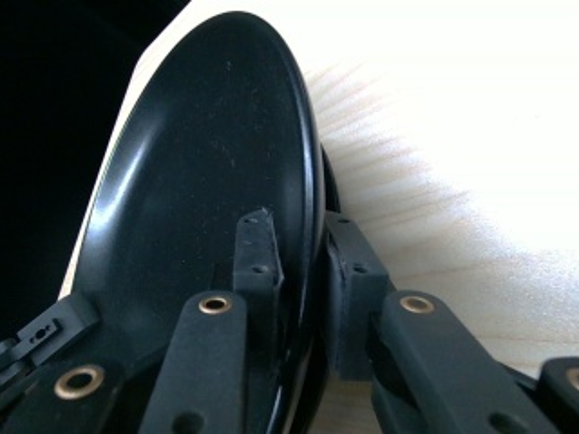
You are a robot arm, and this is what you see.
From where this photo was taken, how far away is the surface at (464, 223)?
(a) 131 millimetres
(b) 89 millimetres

a

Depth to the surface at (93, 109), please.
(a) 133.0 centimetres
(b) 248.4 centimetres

a

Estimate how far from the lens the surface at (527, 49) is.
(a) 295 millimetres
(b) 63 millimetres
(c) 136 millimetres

c

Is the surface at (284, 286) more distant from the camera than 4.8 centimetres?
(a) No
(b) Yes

b

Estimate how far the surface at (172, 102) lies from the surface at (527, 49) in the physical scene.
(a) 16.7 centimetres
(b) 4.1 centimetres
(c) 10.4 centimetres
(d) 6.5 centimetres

a

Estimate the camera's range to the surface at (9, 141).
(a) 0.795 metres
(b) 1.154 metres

b

